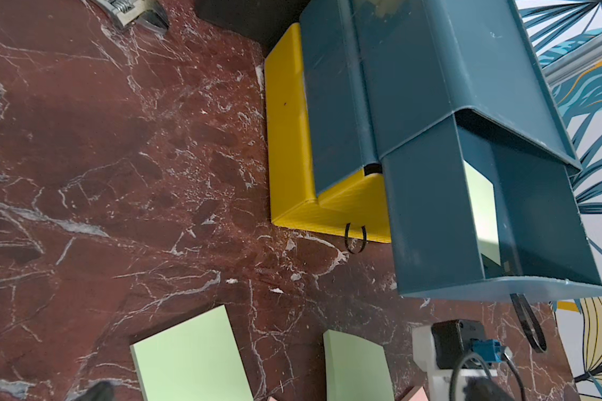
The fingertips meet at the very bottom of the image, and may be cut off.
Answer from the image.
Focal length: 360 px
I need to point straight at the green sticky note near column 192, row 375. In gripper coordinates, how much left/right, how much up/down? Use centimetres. left by 7.8, then down by 15.8
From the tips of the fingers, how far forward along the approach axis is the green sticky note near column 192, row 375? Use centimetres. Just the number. 12.6
